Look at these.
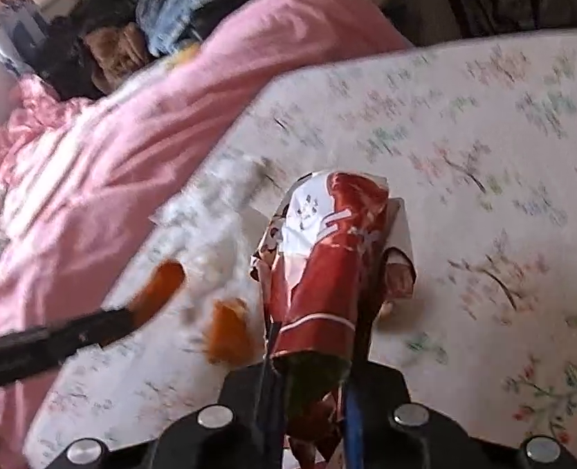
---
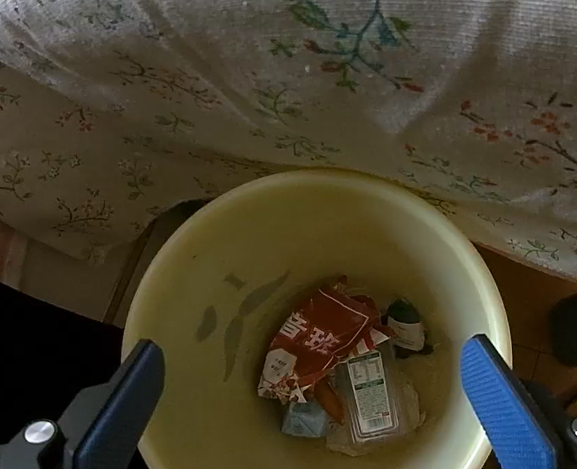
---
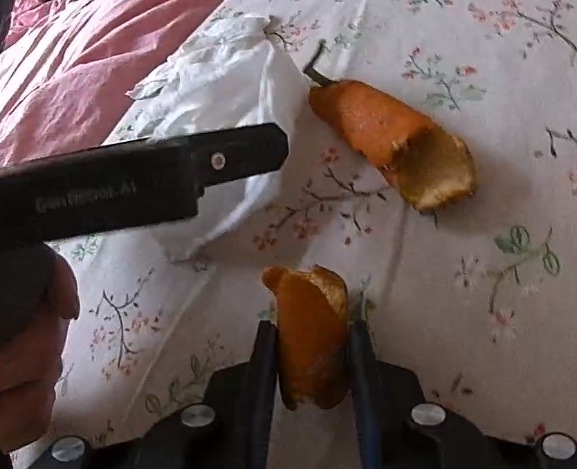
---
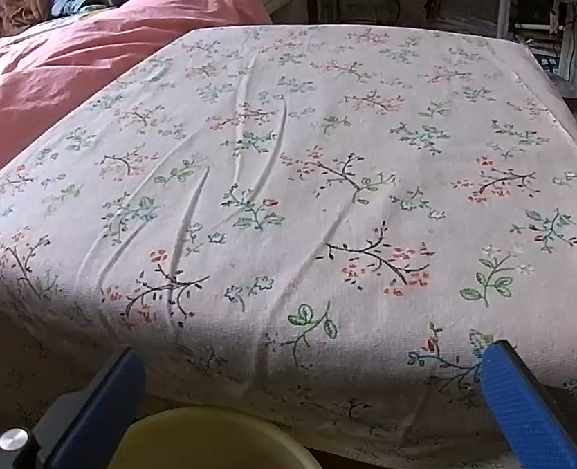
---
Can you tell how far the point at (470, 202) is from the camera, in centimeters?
23.8 cm
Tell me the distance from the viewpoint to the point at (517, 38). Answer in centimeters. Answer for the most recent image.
127.1 cm
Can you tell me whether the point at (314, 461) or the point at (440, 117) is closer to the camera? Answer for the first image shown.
the point at (314, 461)
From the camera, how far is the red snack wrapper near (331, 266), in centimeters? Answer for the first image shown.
10.2 cm
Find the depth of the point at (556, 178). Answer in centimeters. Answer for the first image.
20.4 cm
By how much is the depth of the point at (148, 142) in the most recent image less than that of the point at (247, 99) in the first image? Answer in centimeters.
16.5 cm
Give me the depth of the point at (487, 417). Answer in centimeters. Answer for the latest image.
18.5 cm
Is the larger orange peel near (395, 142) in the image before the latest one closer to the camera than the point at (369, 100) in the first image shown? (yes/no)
yes
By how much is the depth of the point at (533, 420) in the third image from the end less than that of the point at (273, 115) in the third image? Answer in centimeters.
12.8 cm
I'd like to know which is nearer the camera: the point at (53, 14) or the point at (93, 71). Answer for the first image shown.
the point at (93, 71)
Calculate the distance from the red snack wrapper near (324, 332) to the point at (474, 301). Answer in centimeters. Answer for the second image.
19.6 cm
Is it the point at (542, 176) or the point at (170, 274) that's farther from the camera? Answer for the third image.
the point at (170, 274)
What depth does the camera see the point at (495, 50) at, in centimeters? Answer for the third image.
17.0 cm
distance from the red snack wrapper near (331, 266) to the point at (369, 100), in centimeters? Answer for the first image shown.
29.2 cm
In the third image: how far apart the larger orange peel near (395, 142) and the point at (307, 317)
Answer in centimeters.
6.9 cm
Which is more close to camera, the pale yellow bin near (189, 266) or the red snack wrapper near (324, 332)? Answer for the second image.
the pale yellow bin
